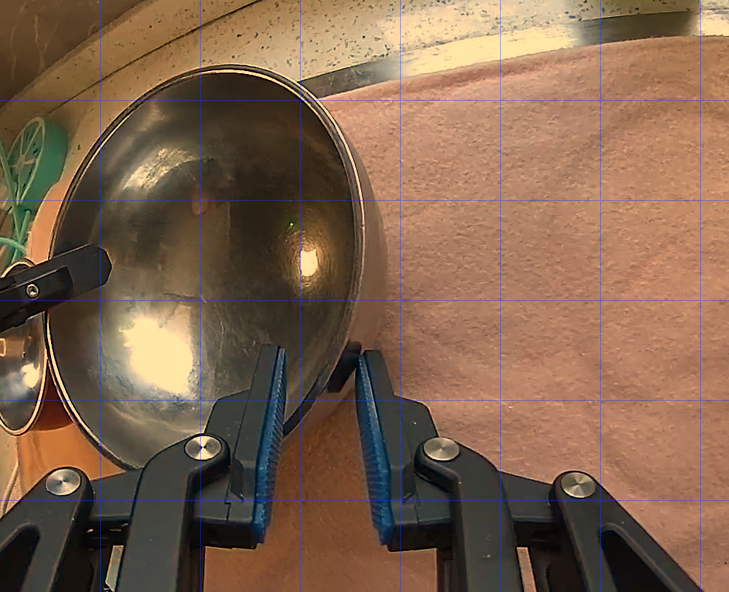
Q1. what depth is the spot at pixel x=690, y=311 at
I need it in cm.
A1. 13.7 centimetres

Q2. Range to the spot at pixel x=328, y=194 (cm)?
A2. 15.1 centimetres

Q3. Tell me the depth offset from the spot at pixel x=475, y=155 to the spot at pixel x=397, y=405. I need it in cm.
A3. -8.1 centimetres

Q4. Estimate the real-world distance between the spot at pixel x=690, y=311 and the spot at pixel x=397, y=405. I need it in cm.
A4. 12.0 centimetres

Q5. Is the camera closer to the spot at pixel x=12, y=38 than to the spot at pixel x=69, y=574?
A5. no

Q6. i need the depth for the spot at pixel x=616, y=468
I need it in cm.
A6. 14.1 centimetres

